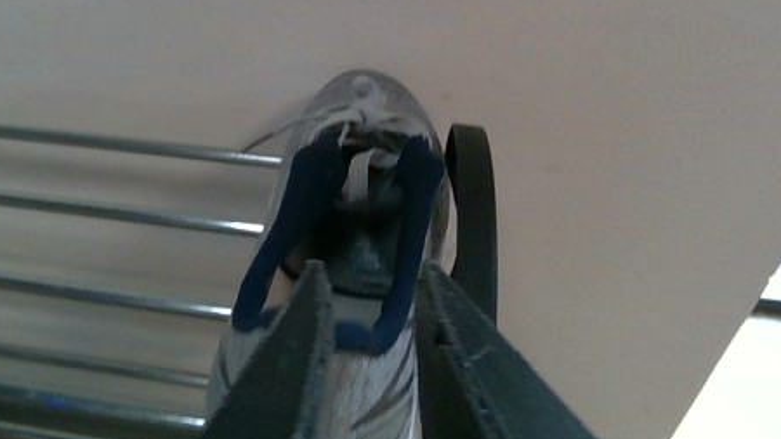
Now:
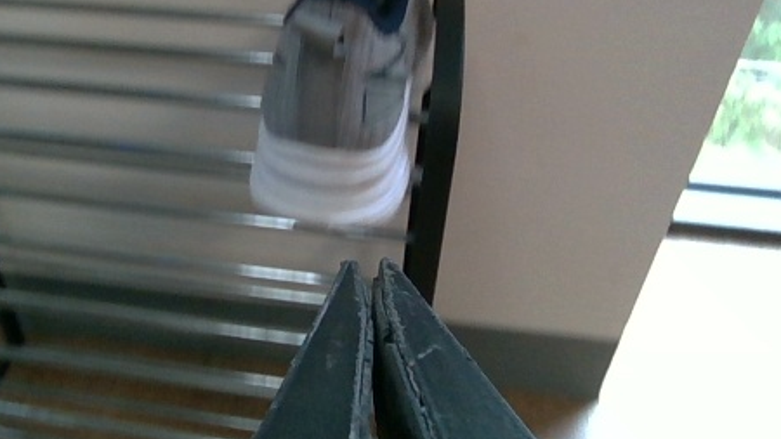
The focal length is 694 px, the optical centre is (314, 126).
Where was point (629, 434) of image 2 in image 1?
out of view
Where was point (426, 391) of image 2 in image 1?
on the gripper
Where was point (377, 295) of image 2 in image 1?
on the gripper
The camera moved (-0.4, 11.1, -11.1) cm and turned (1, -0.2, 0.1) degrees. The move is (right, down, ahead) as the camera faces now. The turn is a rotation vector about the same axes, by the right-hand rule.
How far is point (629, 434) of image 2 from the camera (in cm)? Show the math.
In image 1: out of view, so can't triangulate
Depth by eye ≈ 79.7 cm
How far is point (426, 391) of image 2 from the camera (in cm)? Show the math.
In image 1: it moves with the camera, so can't triangulate
Depth by eye ≈ 7.2 cm
